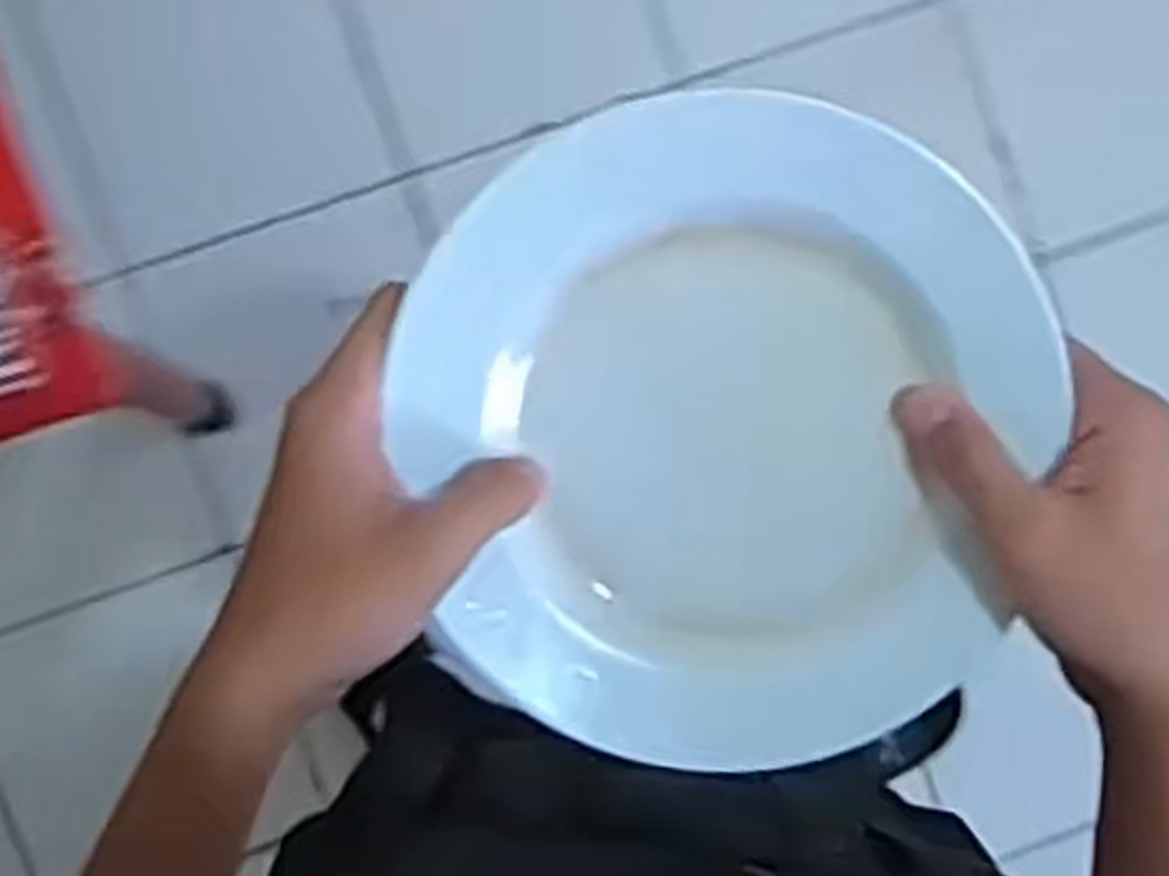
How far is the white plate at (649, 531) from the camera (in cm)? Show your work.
Endpoints: (385, 423), (1074, 423)
True size ≈ 22.9 cm
Size in pixels = 1074 - 385 = 689 px
Focal length ≈ 1490 px
Depth = focal length * true size / size in pixels = 1490 * 22.9 / 689 = 49.5 cm
